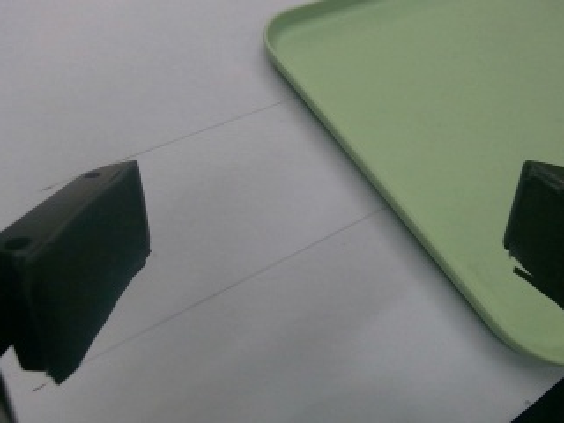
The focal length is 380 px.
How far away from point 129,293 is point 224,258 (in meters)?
0.046

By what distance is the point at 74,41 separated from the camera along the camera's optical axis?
0.868 ft

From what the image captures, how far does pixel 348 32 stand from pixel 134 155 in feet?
0.551

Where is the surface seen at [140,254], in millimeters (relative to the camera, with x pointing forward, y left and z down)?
(89, 32, 10)

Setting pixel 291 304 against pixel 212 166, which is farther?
pixel 212 166

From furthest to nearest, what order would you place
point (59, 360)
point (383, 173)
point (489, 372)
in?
point (383, 173) > point (489, 372) > point (59, 360)

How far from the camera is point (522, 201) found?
86 mm

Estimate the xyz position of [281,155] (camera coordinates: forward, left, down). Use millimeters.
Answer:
(222, 0, -32)

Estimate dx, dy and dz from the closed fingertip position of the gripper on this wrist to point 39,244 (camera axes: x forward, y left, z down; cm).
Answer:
(-4.7, 4.7, 1.0)

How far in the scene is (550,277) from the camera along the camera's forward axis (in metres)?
0.080

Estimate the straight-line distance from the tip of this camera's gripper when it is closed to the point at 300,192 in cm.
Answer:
10.3

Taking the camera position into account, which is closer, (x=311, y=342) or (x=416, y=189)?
(x=311, y=342)

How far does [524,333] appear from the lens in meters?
0.174

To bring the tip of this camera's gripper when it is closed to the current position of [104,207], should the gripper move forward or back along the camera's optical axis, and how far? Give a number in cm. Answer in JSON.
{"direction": "back", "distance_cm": 3.2}

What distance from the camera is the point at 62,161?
0.218 meters

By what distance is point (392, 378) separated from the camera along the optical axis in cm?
16.4

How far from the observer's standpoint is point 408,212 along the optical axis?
0.192m

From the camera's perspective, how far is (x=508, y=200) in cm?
20.6

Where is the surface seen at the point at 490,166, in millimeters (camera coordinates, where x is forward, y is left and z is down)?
(216, -122, -26)

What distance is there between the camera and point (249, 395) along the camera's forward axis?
0.161 meters

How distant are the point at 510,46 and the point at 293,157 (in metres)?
0.184

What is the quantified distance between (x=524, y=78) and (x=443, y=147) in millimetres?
90

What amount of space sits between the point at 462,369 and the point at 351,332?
2.03 inches

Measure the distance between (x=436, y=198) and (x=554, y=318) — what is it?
8.1 centimetres

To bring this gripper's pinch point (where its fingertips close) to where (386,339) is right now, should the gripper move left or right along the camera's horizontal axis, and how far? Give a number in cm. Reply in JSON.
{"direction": "right", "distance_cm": 3.8}

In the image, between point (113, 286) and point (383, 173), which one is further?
point (383, 173)

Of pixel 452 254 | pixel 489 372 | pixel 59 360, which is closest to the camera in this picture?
pixel 59 360
